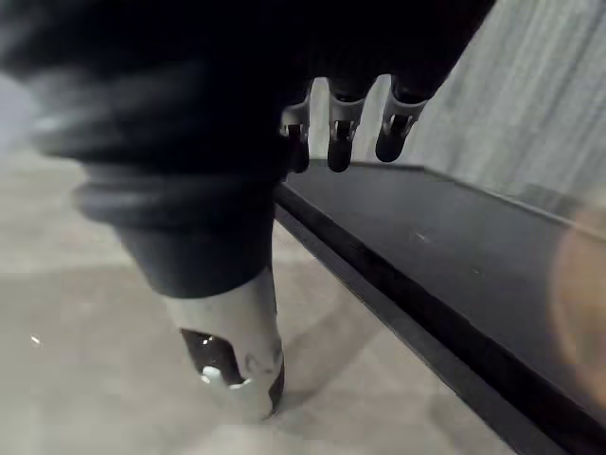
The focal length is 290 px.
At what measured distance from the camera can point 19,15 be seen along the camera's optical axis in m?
0.035

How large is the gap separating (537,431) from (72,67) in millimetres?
138

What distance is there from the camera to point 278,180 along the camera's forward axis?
0.202ft

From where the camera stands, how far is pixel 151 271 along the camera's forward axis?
0.189 feet

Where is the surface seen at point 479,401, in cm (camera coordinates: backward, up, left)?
(-9.1, -5.2, -5.9)

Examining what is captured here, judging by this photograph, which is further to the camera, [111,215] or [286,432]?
[286,432]

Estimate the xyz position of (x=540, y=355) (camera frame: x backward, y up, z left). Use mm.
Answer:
(-122, -51, -106)

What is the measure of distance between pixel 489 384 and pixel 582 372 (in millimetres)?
52

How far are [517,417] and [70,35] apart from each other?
0.136 meters

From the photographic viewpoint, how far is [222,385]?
0.265ft

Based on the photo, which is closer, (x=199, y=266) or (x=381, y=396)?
(x=199, y=266)

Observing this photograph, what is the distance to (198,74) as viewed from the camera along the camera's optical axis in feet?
0.140

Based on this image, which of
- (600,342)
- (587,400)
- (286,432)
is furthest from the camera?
(600,342)

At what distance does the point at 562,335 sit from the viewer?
0.458 ft

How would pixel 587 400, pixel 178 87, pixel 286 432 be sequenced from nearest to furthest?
pixel 178 87
pixel 286 432
pixel 587 400

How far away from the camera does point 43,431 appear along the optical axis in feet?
0.228

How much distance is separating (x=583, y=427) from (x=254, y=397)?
0.096m

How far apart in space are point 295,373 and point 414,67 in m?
0.095

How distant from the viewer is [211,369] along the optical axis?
0.253ft

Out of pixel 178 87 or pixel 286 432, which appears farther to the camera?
pixel 286 432

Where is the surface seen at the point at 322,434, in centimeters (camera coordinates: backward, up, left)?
(-8.0, -5.5, -0.7)

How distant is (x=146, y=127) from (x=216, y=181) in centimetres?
1.3

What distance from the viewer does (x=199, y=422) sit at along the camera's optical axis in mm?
91
